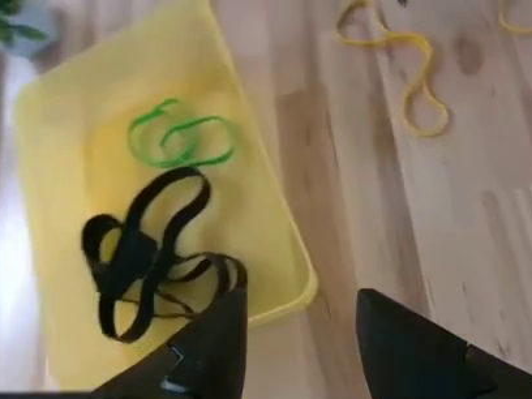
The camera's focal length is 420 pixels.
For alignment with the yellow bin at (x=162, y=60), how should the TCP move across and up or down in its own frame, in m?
0.107 to the left, 0.076 up

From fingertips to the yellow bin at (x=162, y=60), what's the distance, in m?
0.328

